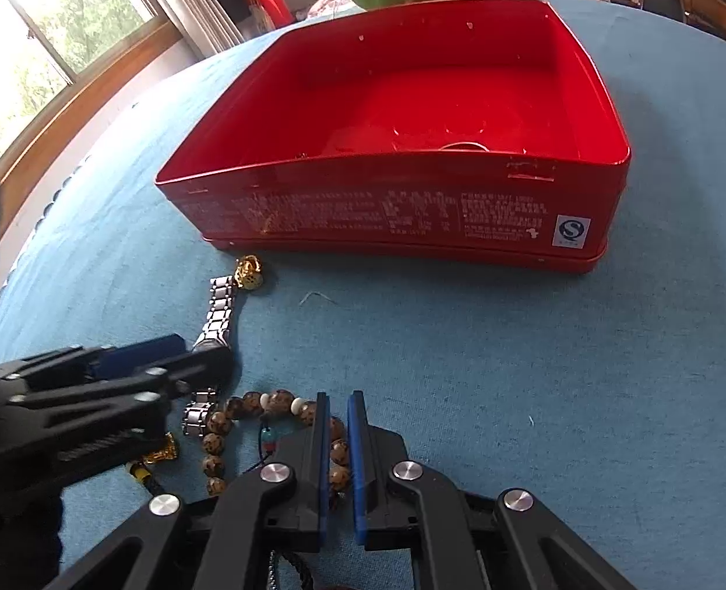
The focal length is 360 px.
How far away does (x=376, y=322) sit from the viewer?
0.565 ft

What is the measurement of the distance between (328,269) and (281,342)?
0.048 metres

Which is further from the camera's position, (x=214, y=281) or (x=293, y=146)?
(x=293, y=146)

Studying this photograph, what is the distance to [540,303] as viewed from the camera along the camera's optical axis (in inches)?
6.00

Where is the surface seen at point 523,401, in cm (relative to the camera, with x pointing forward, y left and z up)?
(13.3, -6.7, -4.3)

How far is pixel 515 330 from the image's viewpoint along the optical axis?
15.0 centimetres

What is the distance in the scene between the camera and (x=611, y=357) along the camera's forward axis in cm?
12.9

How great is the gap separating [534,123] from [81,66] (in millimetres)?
1885

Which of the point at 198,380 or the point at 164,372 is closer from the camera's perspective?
the point at 164,372

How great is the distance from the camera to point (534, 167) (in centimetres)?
11.2

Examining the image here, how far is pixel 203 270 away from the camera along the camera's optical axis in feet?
0.754

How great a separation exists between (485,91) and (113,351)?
317 millimetres

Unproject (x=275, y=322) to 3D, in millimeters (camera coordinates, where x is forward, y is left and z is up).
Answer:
(189, 47, -15)

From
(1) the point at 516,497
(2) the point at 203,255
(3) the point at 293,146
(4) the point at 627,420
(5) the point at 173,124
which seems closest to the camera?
(1) the point at 516,497

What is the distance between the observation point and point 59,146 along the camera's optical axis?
0.980m

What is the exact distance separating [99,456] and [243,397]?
8.5cm

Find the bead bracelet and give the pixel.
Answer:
(242, 408)

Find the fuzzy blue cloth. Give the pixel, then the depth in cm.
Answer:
(627, 379), 12.2 cm

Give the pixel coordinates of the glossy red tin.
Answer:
(394, 193)

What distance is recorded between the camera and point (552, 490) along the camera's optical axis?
11.1 cm
